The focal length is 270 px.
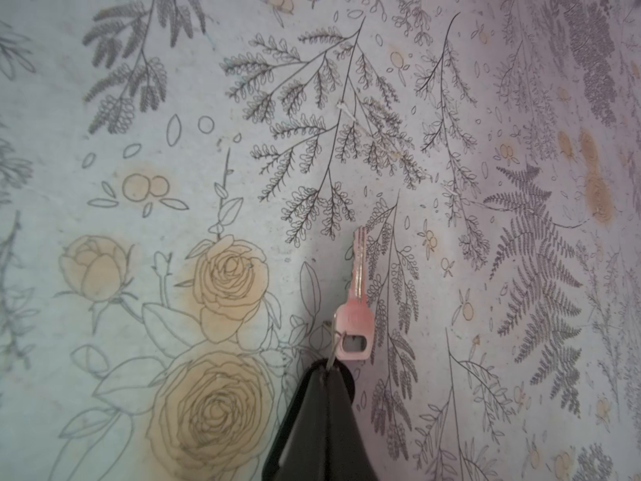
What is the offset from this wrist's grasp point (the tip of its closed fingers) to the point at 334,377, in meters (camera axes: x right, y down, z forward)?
(0.003, -0.007, -0.007)

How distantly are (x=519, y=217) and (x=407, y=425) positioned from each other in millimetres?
140

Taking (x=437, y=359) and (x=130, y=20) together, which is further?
(x=437, y=359)

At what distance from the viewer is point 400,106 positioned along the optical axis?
14.4 cm

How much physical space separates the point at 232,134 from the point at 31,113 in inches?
2.28

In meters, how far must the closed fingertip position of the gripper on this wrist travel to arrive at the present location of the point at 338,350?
0.013

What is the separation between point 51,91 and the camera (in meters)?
0.085

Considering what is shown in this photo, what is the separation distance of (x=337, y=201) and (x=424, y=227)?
51 mm

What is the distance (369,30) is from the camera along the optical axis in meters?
0.142

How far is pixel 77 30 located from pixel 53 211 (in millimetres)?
58

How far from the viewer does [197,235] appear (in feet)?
0.317

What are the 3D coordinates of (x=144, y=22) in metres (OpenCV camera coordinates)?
(-0.064, -0.075, 0.098)

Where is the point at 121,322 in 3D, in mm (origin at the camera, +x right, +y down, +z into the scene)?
(-61, 24, 85)

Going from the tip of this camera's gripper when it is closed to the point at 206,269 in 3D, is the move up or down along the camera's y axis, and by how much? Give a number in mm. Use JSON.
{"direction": "up", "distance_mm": 39}

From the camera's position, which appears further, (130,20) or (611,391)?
(611,391)

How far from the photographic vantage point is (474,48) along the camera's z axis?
0.178m

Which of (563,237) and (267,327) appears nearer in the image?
(267,327)

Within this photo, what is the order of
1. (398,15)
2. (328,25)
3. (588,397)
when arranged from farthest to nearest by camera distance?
(588,397) > (398,15) > (328,25)

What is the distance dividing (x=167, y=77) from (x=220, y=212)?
0.050 m

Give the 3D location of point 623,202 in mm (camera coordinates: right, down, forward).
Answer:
(281, -33, 241)

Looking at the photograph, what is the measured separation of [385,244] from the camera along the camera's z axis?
0.420 ft

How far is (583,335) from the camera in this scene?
0.612 feet

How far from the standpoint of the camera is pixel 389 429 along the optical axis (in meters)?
0.117

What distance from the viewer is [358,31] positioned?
0.455 ft

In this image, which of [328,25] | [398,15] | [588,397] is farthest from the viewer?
[588,397]

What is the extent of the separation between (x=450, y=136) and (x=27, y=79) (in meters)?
0.182

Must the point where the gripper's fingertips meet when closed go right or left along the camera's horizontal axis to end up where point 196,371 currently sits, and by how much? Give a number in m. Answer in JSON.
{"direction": "left", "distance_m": 0.042}
